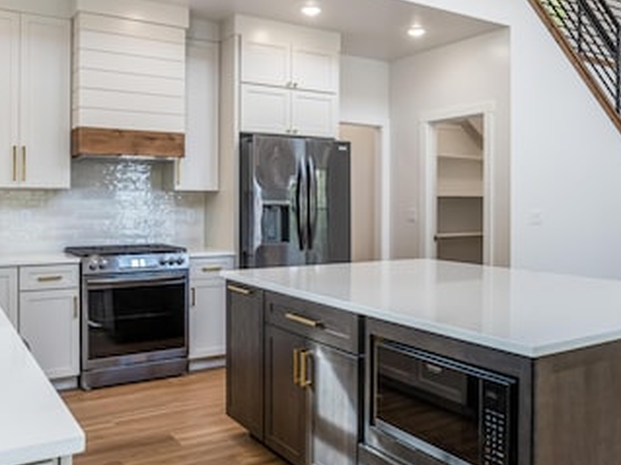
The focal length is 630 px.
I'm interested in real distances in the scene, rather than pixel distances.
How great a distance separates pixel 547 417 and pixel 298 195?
129 inches

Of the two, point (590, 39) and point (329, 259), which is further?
point (590, 39)

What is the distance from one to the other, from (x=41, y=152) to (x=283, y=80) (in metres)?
1.87

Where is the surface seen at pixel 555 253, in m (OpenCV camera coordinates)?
(2.11, 0.18, 5.40)

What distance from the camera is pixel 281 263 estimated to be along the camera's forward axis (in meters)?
4.81

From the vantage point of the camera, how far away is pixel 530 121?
515cm

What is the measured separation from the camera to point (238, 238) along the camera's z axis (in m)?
4.73

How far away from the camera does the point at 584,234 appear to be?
5616 millimetres

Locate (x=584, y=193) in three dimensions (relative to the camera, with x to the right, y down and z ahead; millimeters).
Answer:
(2453, -353, 5593)

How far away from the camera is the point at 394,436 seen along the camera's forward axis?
2222 mm

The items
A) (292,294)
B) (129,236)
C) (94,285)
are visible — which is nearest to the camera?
(292,294)

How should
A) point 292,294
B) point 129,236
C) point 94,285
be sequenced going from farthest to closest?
point 129,236, point 94,285, point 292,294

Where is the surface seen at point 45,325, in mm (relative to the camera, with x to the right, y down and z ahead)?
(-1664, 582, 4031)

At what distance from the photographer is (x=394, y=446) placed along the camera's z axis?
2225mm

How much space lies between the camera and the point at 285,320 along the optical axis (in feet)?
9.24

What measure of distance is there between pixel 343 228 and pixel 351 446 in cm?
278

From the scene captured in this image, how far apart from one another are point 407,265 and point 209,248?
2156 millimetres

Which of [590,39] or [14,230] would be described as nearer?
[14,230]

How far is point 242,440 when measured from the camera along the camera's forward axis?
3.29 metres

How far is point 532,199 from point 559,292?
2.88 meters

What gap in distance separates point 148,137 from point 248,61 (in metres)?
0.99

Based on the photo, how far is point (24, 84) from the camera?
4285mm
